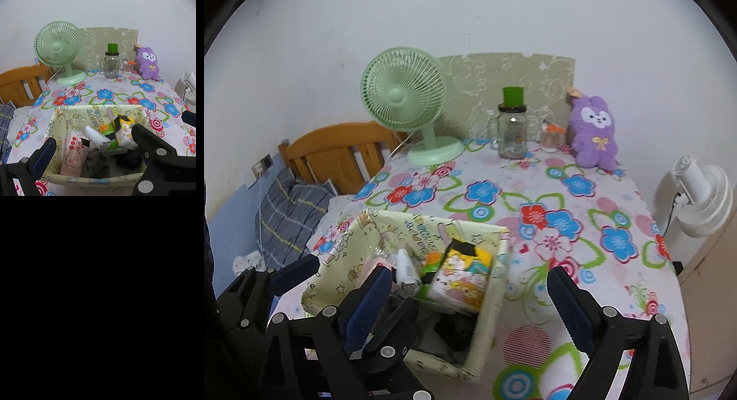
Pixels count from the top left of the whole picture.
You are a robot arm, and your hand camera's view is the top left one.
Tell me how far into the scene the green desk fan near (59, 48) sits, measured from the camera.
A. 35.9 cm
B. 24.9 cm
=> A
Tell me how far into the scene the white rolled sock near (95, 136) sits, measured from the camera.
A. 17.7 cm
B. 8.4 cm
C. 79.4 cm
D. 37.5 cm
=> A
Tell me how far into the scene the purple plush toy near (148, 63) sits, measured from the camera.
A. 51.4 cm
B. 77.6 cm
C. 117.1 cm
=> A
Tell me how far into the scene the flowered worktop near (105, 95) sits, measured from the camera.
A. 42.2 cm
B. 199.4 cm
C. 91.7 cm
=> A
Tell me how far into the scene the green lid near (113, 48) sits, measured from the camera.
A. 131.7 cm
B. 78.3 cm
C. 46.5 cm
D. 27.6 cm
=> C
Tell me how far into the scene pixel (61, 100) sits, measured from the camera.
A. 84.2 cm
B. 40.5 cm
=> B
